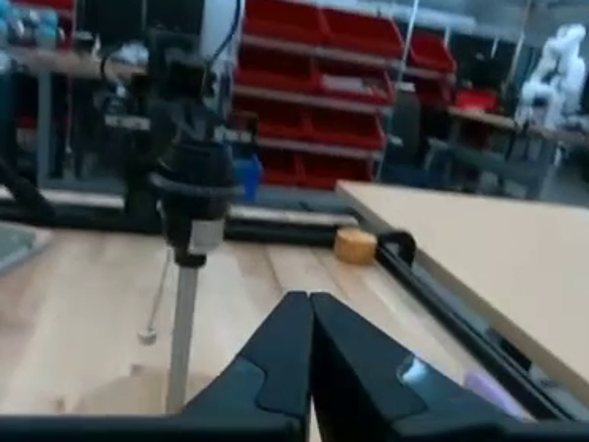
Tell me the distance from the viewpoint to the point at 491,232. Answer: 1020 mm
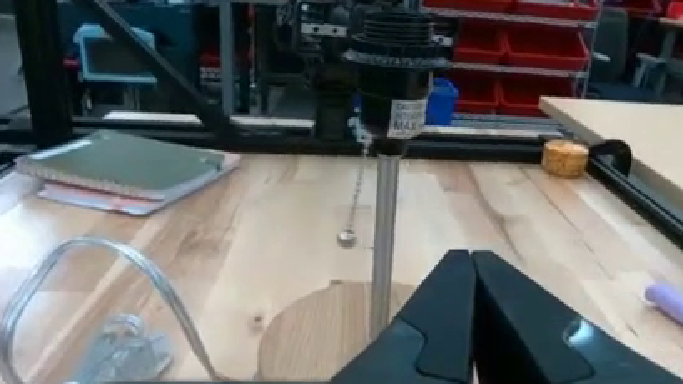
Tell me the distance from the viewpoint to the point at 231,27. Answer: 2544 mm
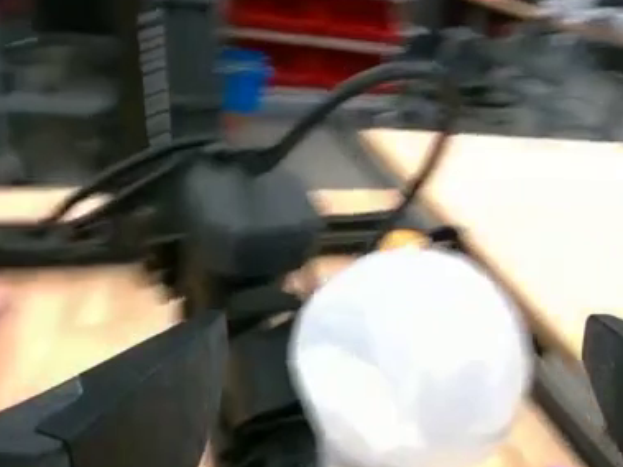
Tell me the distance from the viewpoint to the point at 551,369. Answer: 534 mm
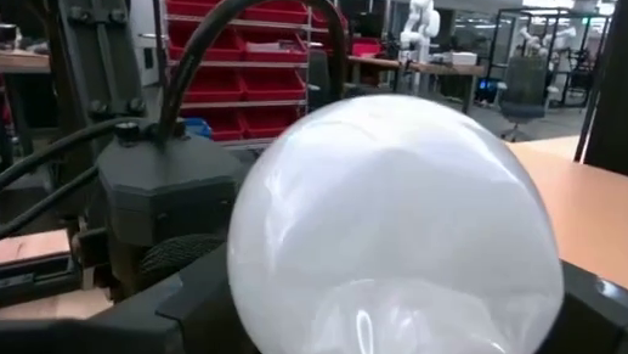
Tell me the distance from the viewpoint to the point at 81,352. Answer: 38 mm
